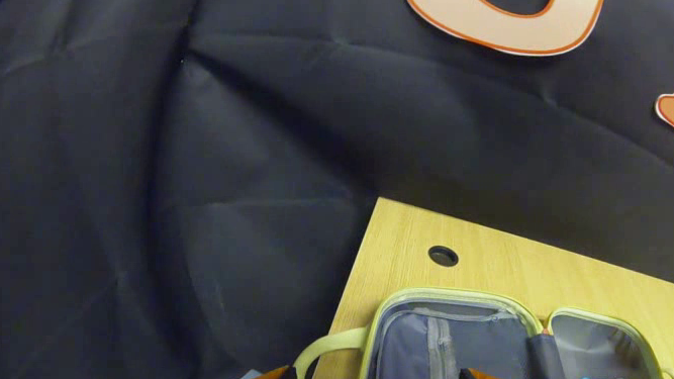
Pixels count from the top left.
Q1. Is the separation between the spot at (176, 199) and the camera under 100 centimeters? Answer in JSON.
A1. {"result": true}

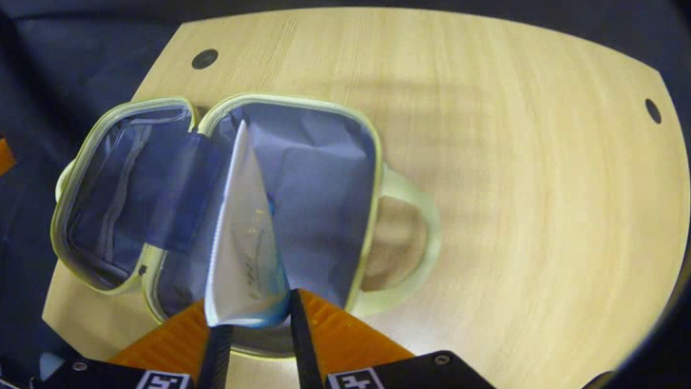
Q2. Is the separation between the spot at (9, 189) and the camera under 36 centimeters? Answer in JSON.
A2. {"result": false}

